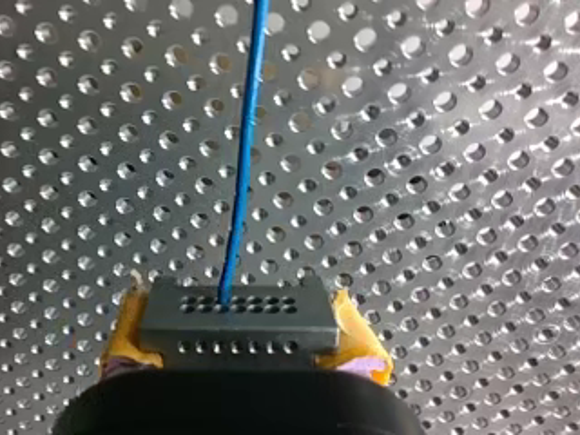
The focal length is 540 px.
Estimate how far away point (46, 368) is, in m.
0.347
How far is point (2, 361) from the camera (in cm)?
34.9
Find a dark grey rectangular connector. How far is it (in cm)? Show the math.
Pixel: (267, 330)
Endpoints: (142, 322), (336, 322)
Apparent span = 336 - 142 = 194 px
Actual span: about 4.1 cm
Distance from the camera = focal length * actual span / apparent span = 540 * 4.1 / 194 = 11.4 cm
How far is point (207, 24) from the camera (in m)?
0.237
